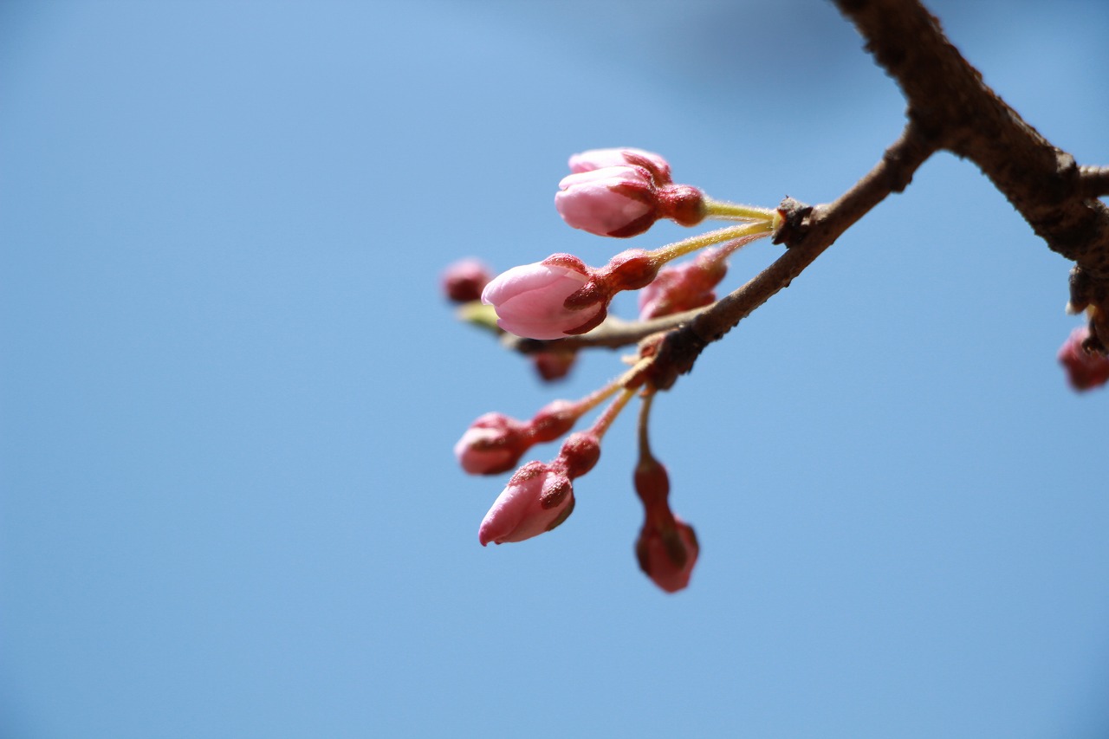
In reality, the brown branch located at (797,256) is 0.003 m wide.
